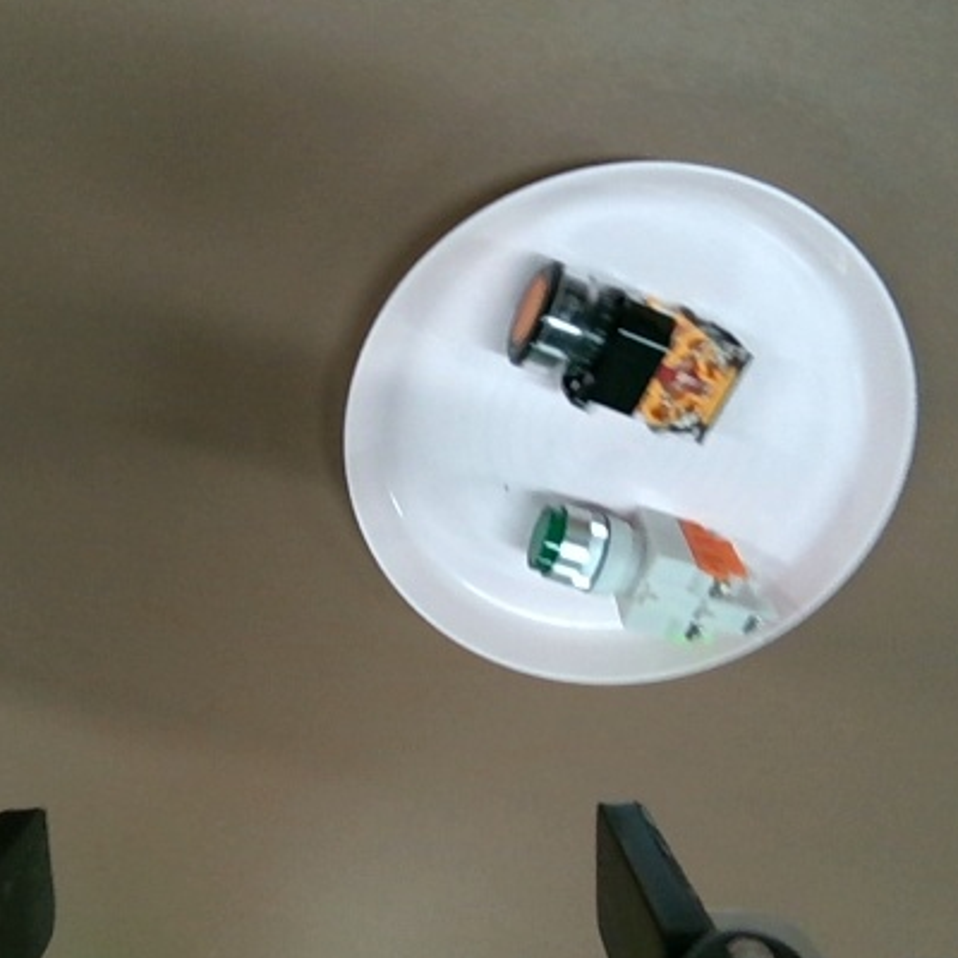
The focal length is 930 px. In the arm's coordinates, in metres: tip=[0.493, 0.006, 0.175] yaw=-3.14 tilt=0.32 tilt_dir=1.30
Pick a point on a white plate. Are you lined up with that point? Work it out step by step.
White plate: pixel (461, 434)
Spot straight below the gripper: (390, 452)
Gap right in the image ~ 0.024 m
Gap up in the image ~ 0.006 m
Image right, in the arm's axes = (cos(yaw), sin(yaw)) = (cos(-3.14), sin(-3.14)) = (-1.000, -0.002)
Image up, in the arm's axes = (-sin(yaw), cos(yaw)) = (0.002, -1.000)
Move = gap right * image right + gap up * image up = 0.024 * (-1.000, -0.002) + 0.006 * (0.002, -1.000) = (-0.024, -0.006) m
Target = tip + move = (0.493, 0.006) + (-0.024, -0.006) = (0.469, 0.000) m
Length of the move = sqrt((-0.024)**2 + (-0.006)**2) = 0.025 m
Lined up (within 0.02 m)? 0.025 >= 0.02, so no
